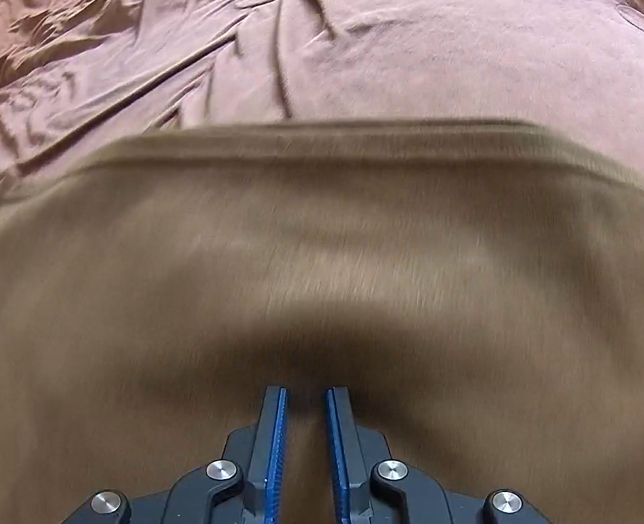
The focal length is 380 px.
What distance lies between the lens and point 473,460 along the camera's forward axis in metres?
0.105

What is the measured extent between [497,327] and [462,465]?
4.8 centimetres

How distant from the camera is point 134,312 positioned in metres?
0.138

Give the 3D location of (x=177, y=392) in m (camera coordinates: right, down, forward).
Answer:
(-0.052, 0.047, 0.127)

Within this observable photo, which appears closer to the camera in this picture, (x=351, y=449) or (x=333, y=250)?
(x=351, y=449)

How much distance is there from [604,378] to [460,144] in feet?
0.347

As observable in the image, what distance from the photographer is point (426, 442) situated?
0.363ft

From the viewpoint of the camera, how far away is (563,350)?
0.116 m

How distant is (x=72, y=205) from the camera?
159 millimetres

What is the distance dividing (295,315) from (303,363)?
16 mm

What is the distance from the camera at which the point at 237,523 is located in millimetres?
61

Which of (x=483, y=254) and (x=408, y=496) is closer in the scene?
(x=408, y=496)

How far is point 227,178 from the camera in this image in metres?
0.150

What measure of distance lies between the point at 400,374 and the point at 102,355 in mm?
115

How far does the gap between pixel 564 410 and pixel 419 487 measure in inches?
2.99

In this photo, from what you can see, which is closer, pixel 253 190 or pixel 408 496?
pixel 408 496

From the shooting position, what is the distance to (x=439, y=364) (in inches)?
4.69

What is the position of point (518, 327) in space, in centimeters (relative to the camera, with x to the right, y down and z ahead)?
(6.9, 2.1, 12.1)

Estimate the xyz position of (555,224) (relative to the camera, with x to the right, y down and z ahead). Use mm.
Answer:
(93, -17, 133)

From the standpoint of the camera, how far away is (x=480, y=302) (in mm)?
126

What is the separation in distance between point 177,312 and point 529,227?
0.139m
